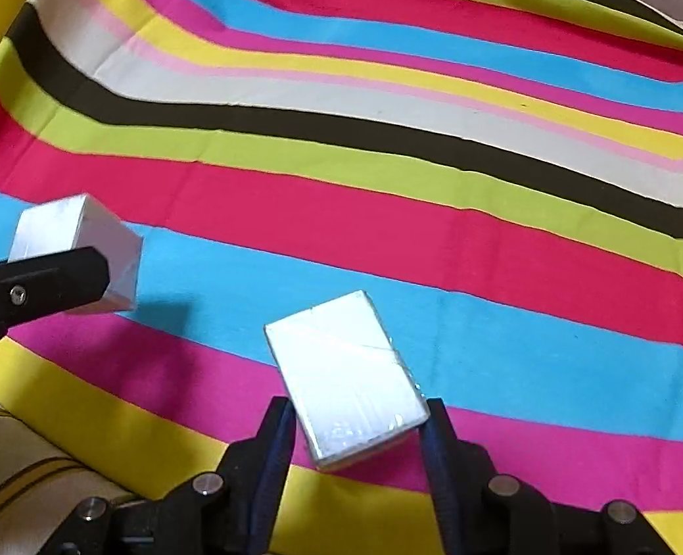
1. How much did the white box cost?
I can't tell the box's price from the photo.
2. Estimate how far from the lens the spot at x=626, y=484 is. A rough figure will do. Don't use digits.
One hundred forty-four millimetres
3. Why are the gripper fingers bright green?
They aren't green; they're black.
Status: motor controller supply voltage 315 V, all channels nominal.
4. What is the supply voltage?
315 V
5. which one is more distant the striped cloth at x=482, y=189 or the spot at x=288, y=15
The spot at x=288, y=15
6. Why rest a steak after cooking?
Resting helps the meat hold on to its juices when it is cut.
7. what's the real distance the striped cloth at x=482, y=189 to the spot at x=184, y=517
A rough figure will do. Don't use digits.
Two hundred sixty-two millimetres
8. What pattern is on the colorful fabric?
Multicolored stripes
